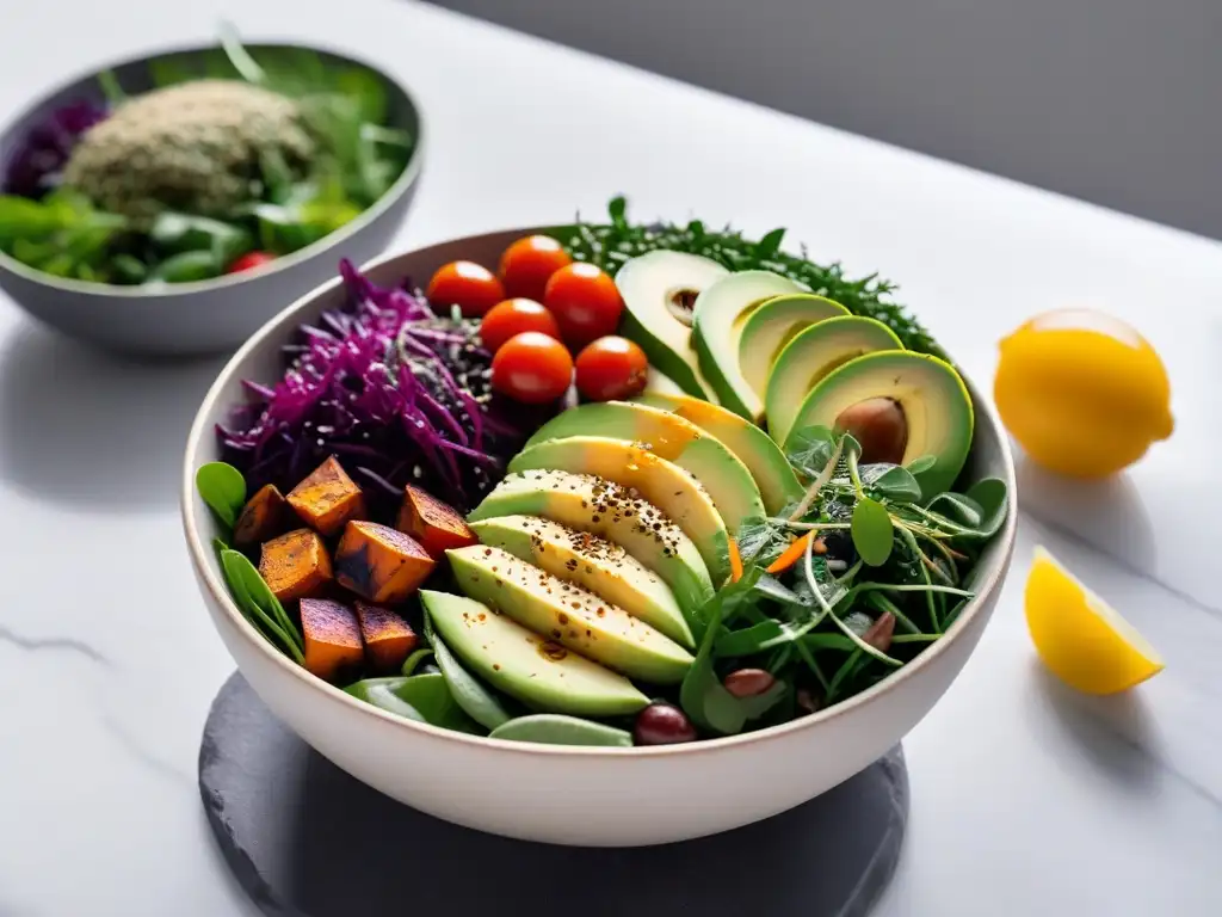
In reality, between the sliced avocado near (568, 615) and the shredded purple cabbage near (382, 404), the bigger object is the shredded purple cabbage.
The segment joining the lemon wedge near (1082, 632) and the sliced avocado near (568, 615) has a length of 20.5cm.
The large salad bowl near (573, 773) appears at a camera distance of 58.5cm.
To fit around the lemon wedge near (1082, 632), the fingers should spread 3.2cm.
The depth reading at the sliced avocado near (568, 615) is 62.9cm.
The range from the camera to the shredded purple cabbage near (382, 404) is 73.3cm.
